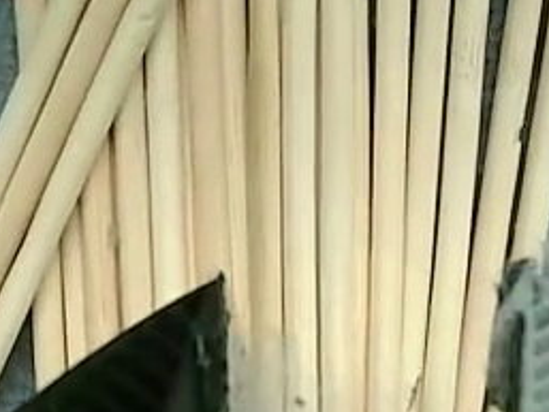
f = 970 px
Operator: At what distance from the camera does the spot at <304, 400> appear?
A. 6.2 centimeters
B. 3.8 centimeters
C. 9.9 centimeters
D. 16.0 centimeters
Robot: D.
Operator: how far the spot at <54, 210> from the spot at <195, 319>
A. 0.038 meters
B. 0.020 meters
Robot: A.
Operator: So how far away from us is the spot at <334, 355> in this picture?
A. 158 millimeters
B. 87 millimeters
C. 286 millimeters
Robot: A.
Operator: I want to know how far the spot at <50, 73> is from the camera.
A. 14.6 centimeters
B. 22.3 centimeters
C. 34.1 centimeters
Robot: A.
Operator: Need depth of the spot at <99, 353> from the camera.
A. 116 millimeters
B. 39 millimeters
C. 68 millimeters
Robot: A.
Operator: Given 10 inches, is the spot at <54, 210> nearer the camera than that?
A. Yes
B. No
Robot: A.
